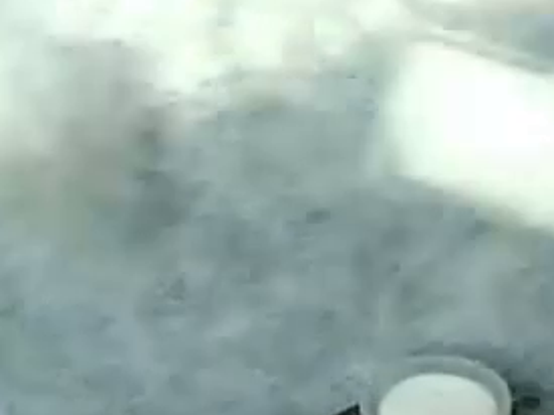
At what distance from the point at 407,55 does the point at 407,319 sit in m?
0.033

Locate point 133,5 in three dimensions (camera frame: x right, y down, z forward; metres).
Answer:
(-0.014, -0.020, 0.097)

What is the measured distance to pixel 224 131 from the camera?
102 millimetres

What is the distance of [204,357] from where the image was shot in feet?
0.383

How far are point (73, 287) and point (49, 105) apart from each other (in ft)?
0.076

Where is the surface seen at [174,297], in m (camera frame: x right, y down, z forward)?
(-0.012, 0.011, 0.113)

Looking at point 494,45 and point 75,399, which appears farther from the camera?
point 75,399

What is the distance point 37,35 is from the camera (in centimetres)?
10.0

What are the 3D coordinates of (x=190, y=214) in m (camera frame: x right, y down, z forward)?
(-0.010, 0.001, 0.108)

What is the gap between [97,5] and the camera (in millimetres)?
98

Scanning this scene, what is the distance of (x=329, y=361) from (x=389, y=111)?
0.113 ft

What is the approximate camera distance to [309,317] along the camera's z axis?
112 mm

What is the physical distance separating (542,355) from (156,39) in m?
0.059

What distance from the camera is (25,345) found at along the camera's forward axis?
119 millimetres

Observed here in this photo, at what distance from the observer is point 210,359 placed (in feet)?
0.383

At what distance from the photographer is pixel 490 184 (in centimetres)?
8.9

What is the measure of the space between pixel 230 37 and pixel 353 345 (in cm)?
4.0

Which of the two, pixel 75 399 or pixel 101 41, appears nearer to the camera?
pixel 101 41

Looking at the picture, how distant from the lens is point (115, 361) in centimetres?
11.9

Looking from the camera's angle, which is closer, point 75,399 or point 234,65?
point 234,65
